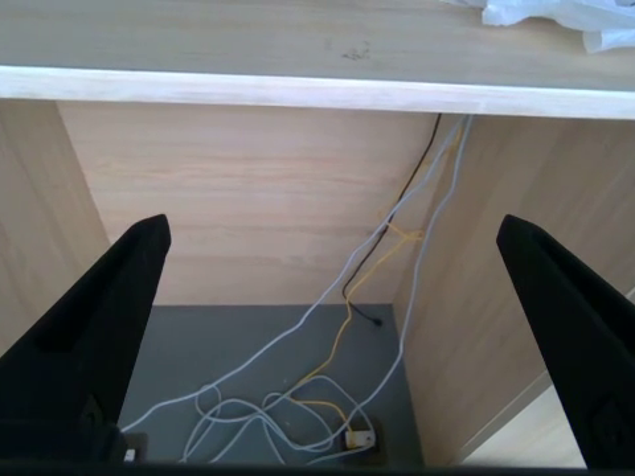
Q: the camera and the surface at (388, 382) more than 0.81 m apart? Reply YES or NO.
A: YES.
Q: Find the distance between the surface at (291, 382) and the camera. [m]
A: It's roughly 1.156 m from the lens.
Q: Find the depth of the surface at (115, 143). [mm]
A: I'd estimate 870 mm.
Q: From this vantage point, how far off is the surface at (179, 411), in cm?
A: I'd say 109.1 cm.
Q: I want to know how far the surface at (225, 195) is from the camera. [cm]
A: I'd say 98.9 cm.
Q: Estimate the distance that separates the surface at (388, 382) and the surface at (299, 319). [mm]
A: I get 302 mm.
